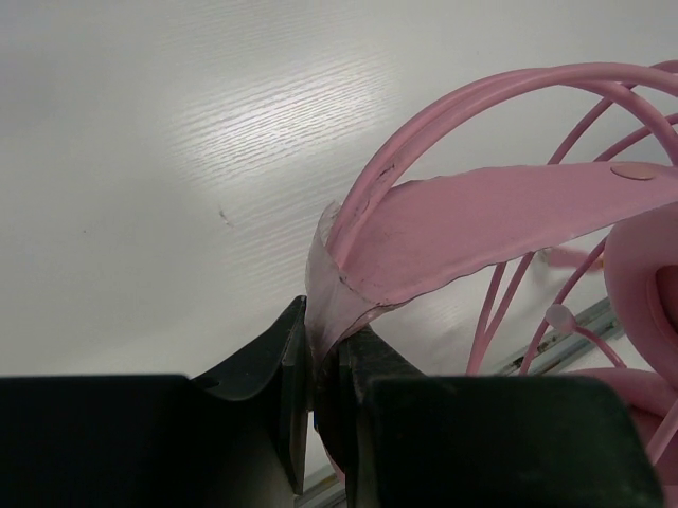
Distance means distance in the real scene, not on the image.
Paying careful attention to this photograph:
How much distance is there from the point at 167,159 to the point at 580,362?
366 mm

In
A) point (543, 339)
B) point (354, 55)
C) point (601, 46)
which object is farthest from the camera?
point (601, 46)

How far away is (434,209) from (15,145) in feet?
0.854

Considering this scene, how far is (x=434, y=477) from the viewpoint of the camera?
2.9 cm

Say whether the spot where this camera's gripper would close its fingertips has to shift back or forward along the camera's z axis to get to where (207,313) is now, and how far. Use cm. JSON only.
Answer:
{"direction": "forward", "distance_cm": 12.3}

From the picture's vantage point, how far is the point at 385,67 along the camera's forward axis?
318 millimetres

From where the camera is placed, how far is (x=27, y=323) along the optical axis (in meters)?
0.243

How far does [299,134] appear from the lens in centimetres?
29.6

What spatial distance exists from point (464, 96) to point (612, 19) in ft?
1.269

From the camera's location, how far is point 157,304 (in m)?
0.264

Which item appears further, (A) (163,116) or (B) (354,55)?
(B) (354,55)

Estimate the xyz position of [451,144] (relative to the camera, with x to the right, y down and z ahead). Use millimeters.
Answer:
(88, -93, 332)

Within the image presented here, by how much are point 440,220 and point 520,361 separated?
10.57 inches

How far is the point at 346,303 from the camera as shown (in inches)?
4.33

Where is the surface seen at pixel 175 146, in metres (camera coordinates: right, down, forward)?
(-0.110, -0.075, 0.272)

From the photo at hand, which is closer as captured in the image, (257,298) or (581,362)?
(257,298)

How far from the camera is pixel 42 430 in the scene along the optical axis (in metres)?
0.032

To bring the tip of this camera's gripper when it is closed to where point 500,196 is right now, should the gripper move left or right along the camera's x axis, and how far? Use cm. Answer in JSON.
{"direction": "right", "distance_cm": 5.4}

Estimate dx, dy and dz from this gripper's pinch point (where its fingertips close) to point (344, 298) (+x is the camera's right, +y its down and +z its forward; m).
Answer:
(0.007, -0.006, -0.039)

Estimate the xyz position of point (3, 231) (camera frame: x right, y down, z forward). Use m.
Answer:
(-0.200, -0.017, 0.242)

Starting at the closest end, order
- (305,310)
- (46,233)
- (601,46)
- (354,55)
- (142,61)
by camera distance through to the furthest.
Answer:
(305,310) → (46,233) → (142,61) → (354,55) → (601,46)

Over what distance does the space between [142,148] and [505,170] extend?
23.0cm

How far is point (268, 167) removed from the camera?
0.289 m

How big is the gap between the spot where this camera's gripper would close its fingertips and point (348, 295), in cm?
4.0

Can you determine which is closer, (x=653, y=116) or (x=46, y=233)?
(x=653, y=116)

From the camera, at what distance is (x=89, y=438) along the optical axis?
0.102 feet

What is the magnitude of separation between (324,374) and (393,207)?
0.053 meters
